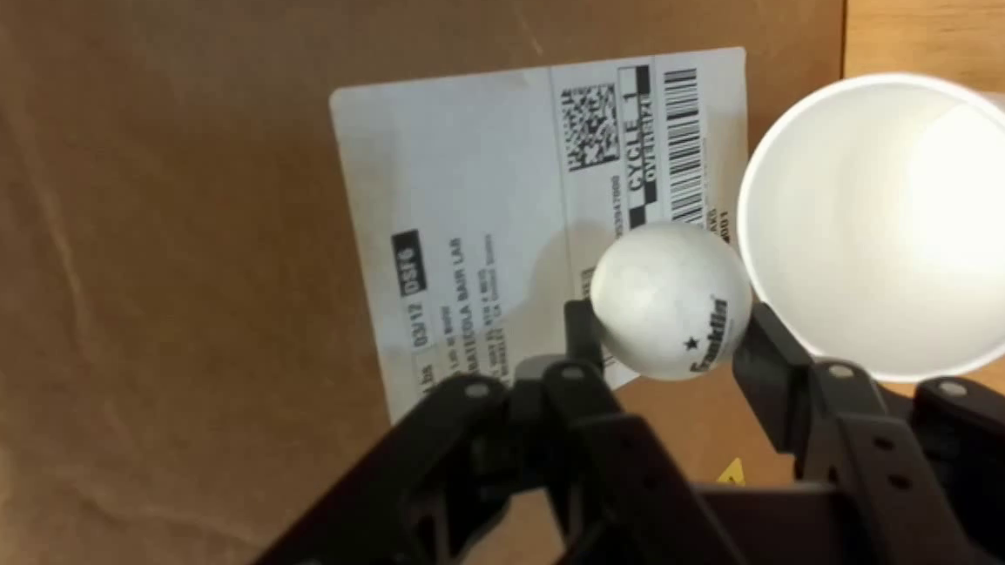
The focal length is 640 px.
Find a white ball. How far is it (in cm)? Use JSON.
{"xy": [672, 287], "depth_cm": 15.5}
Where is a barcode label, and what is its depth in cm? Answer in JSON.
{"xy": [679, 80], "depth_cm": 20.6}
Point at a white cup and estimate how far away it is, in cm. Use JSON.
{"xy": [920, 178], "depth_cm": 24.5}
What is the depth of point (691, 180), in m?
0.216
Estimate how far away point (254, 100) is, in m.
0.126
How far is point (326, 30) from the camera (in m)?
0.133
